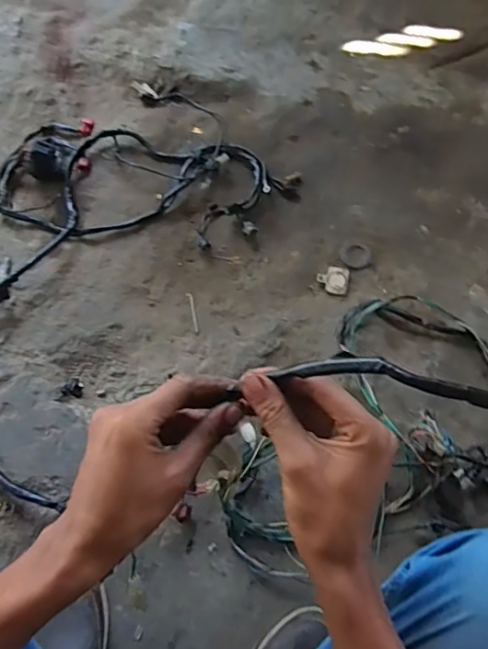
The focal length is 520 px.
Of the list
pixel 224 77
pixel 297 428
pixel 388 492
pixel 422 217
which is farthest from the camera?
pixel 224 77

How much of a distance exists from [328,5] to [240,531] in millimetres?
1105

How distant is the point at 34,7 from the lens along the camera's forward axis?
1.182 m

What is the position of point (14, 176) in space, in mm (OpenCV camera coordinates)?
(-439, -282, 986)

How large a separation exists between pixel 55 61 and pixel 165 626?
3.621ft

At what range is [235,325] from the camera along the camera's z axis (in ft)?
2.892

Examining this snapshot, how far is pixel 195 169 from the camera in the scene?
0.980 metres

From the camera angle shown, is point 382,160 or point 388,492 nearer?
point 388,492

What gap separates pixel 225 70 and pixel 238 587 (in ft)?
3.181

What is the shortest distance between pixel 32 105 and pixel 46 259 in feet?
1.263

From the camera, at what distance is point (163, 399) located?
13.62 inches

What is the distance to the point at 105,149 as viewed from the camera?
102.3 centimetres

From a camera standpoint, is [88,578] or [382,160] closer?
[88,578]

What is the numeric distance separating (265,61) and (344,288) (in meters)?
0.540

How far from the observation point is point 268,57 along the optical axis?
1.089m

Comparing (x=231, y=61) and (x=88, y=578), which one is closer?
(x=88, y=578)

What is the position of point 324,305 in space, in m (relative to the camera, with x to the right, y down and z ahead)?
(0.140, -0.033, 0.894)

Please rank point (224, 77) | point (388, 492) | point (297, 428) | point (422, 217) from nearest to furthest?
point (297, 428) → point (388, 492) → point (422, 217) → point (224, 77)

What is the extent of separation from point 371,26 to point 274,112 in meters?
0.324

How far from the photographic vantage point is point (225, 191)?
1.004 m

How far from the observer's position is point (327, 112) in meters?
1.036

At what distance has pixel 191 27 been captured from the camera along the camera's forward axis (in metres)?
1.130

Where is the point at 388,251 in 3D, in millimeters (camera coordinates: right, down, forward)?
(258, -131, 924)
